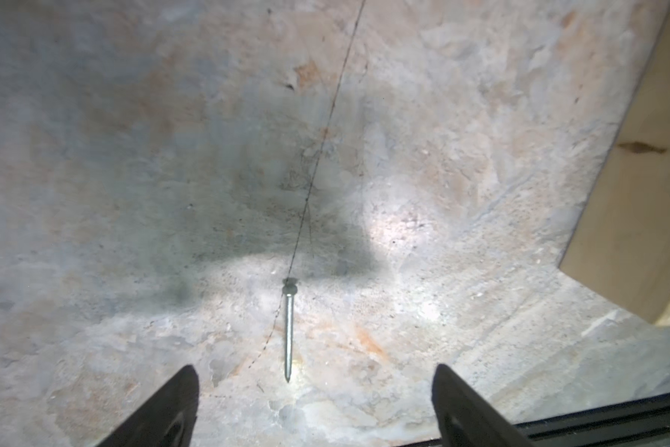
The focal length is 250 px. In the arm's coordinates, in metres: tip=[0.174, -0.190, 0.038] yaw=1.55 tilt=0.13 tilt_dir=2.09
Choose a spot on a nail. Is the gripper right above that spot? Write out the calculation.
Nail: at (289, 332)
Going straight down, the gripper lands at: (306, 313)
Error right in the picture ≈ -0.009 m
Error up in the picture ≈ -0.009 m
Picture right, in the arm's axes = (cos(yaw), sin(yaw)) = (cos(1.55), sin(1.55)) = (0.021, 1.000)
Picture up, in the arm's axes = (-sin(yaw), cos(yaw)) = (-1.000, 0.021)
Move = error right × picture right + error up × picture up = -0.009 × (0.021, 1.000) + (-0.009) × (-1.000, 0.021) = (0.009, -0.009) m
Target = tip + move = (0.174, -0.190) + (0.009, -0.009) = (0.183, -0.199) m
Distance to move = √(0.009² + (-0.009)²) = 0.013 m
Lined up (within 0.02 m)? 0.013 < 0.02, so yes
